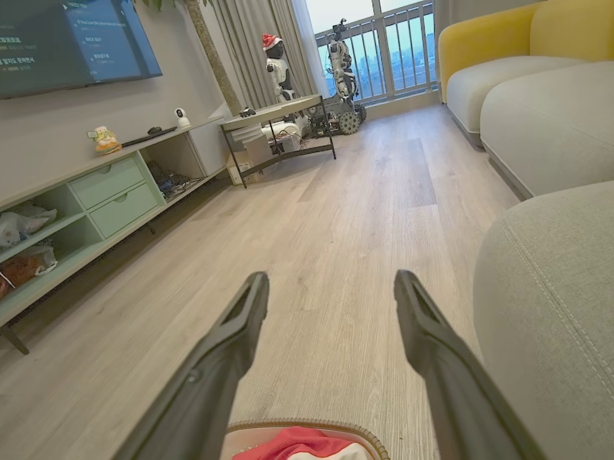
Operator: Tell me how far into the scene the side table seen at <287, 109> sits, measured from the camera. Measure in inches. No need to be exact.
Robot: 89 inches
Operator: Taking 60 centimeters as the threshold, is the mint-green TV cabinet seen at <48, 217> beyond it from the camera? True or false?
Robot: true
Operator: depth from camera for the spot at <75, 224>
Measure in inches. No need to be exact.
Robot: 61 inches
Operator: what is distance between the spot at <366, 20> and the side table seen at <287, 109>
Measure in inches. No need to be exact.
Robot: 75 inches
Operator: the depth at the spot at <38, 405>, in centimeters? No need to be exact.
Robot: 96 centimeters
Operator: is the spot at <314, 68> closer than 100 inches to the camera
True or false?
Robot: false
